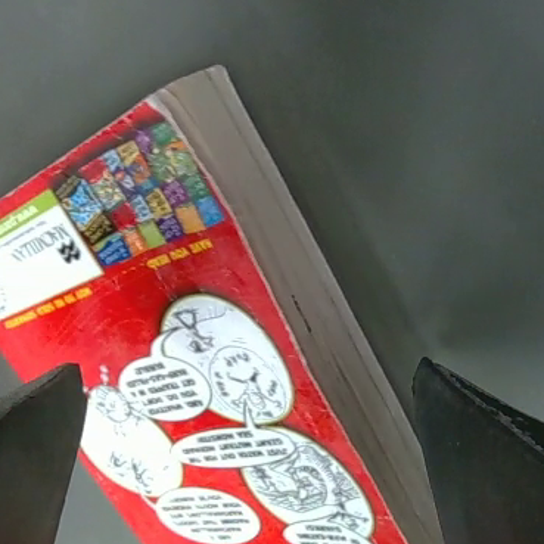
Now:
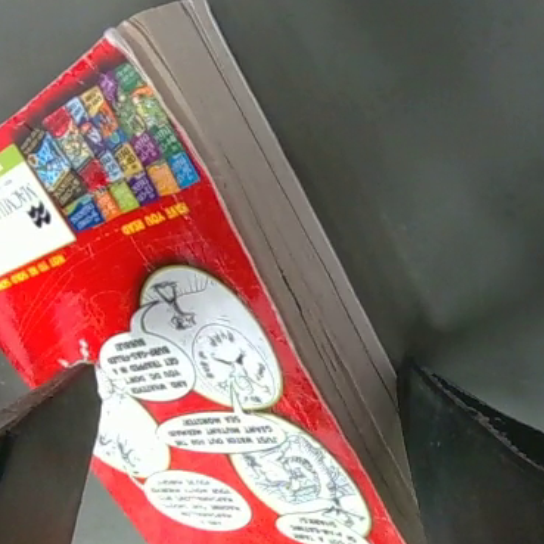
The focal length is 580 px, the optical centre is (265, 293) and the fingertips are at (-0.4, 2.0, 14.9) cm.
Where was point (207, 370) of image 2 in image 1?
[222, 389]
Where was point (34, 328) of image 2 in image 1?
[56, 356]
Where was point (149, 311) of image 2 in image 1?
[170, 337]
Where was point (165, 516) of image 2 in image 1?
[176, 534]
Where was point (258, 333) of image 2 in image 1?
[272, 353]
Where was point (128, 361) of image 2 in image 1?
[147, 384]
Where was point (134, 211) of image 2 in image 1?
[161, 247]
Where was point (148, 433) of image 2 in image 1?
[162, 452]
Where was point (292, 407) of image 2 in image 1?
[302, 419]
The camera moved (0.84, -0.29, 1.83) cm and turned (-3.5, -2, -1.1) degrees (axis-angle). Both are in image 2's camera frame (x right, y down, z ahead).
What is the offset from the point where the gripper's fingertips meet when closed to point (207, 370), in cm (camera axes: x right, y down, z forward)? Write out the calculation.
In image 1: (222, 389)
Lens distortion: small
Corrected for the turn = (222, 389) rotated by (3.5, 2, 1.1) degrees = (241, 352)
Parallax in x = 241 - 207 = 34 px
Pixels from centre = 241 - 265 = -24 px
Depth = (focal length · move right - pixels from centre · move ahead) / parallax = (580 · 0.84 - (-24) · 1.83) / 34 = (487.2 - (-43.92)) / 34 = 531.12 / 34 = 15.6 cm
Right of the camera = (x - centre x) · depth / focal length = (207 - 265) · 15.6 / 580 = -1.6 cm
Down from the camera = (y - centre y) · depth / focal length = (370 - 293) · 15.6 / 580 = 2.1 cm
From the fingertips = (right, down, depth) - fingertips = (-1.6, 2.1, 15.6) - (-0.4, 2.0, 14.9) = (-1.2, 0.1, 0.7) cm
Between the fingers? yes
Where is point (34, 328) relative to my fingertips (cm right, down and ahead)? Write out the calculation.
In image 1: (56, 356)
Lens distortion: small
Corrected for the turn = (56, 356) rotated by (3.5, 2, 1.1) degrees = (79, 316)
Parallax in x = 79 - 34 = 45 px
Pixels from centre = 79 - 265 = -186 px
Depth = (focal length · move right - pixels from centre · move ahead) / parallax = (580 · 0.84 - (-186) · 1.83) / 45 = (487.2 - (-340.38)) / 45 = 827.58 / 45 = 18.4 cm
Right of the camera = (x - centre x) · depth / focal length = (34 - 265) · 18.4 / 580 = -7.3 cm
Down from the camera = (y - centre y) · depth / focal length = (328 - 293) · 18.4 / 580 = 1.1 cm
From the fingertips = (right, down, depth) - fingertips = (-7.3, 1.1, 18.4) - (-0.4, 2.0, 14.9) = (-6.9, -0.9, 3.5) cm
Between the fingers? no
